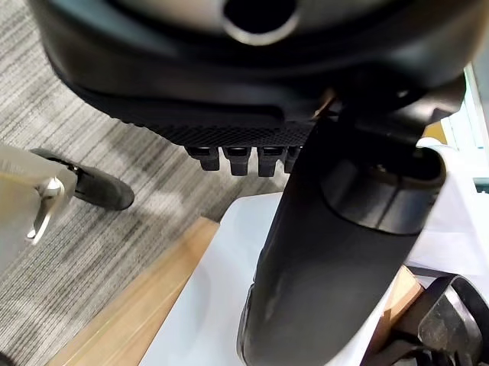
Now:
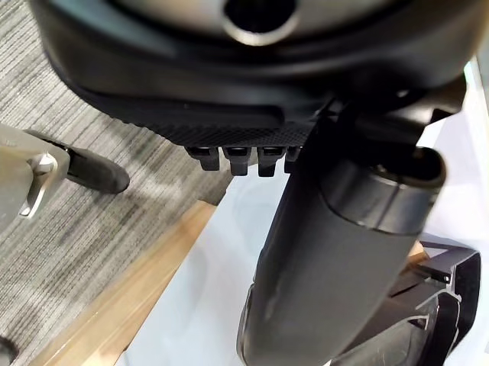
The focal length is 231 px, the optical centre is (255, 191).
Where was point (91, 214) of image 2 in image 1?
[95, 231]
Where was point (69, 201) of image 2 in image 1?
[74, 218]
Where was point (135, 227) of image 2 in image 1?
[138, 243]
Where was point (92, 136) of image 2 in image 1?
[100, 154]
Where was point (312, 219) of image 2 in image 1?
on the gripper
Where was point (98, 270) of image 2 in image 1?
[100, 286]
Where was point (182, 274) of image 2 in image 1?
[184, 292]
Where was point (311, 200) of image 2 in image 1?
on the gripper
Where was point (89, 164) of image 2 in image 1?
[96, 182]
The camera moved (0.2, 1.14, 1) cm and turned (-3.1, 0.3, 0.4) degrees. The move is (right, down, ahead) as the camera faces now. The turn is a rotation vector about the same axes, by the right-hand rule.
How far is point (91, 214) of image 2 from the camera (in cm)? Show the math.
In image 1: (95, 231)
Lens distortion: small
Without the rotation = (95, 231) rotated by (3.1, -0.3, -0.4) degrees = (95, 219)
Parallax in y = 219 - 214 = 5 px, too small to triangulate
Depth by eye ≈ 48.2 cm
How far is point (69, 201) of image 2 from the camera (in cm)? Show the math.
In image 1: (74, 218)
Lens distortion: small
Without the rotation = (74, 218) rotated by (3.1, -0.3, -0.4) degrees = (73, 207)
Parallax in y = 207 - 201 = 6 px, too small to triangulate
Depth by eye ≈ 46.4 cm
